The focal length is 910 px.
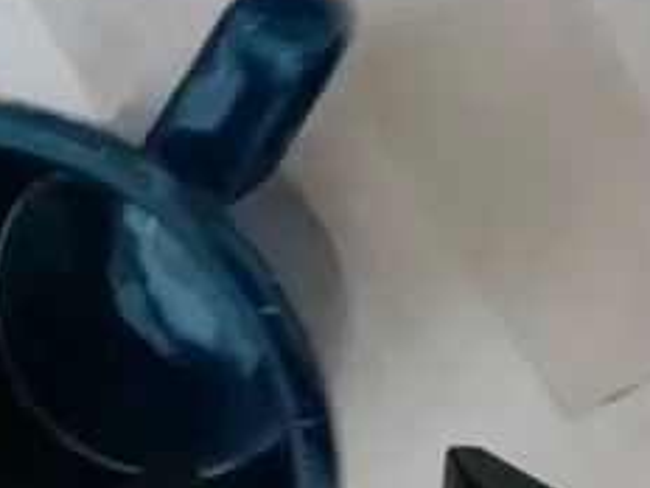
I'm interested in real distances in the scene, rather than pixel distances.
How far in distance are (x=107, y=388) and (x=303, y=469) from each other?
0.093 m

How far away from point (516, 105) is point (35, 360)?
11.6 centimetres

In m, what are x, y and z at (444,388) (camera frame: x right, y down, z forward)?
(0.026, 0.032, 0.204)

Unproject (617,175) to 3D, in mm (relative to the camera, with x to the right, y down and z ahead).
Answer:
(59, -13, 192)

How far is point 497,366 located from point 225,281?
0.102 metres

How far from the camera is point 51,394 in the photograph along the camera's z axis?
0.197 metres

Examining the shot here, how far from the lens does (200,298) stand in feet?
0.633

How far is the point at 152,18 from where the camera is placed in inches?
7.78

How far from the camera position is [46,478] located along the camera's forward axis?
7.39 inches

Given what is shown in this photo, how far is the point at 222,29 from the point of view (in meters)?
0.133

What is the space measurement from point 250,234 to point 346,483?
0.063m

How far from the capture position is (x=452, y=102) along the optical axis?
7.62 inches

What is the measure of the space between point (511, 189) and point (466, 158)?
0.011 metres

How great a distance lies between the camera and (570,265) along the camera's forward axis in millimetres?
196

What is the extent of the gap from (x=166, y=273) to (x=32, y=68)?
5.6 cm

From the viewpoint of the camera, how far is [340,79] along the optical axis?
19.5 cm

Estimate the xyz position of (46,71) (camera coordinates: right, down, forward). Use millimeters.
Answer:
(-62, -38, 202)

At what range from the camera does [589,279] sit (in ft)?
0.644
